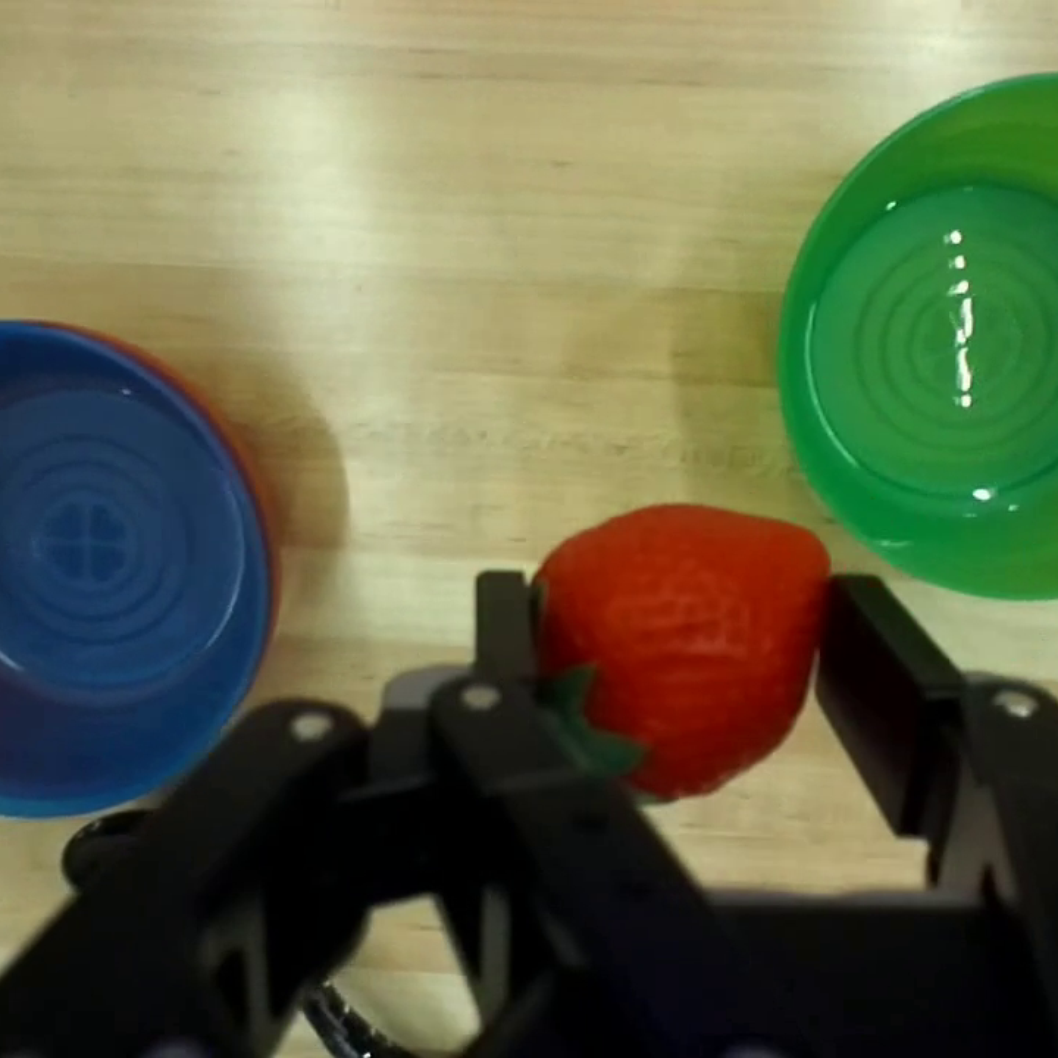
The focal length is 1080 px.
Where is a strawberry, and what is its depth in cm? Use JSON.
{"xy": [684, 585], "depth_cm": 15.3}
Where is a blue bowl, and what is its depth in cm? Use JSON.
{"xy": [16, 548], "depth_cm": 29.6}
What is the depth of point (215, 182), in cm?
29.5
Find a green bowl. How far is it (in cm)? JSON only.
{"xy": [1049, 325], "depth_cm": 29.1}
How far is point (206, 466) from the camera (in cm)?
28.6
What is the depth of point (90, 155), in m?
0.29
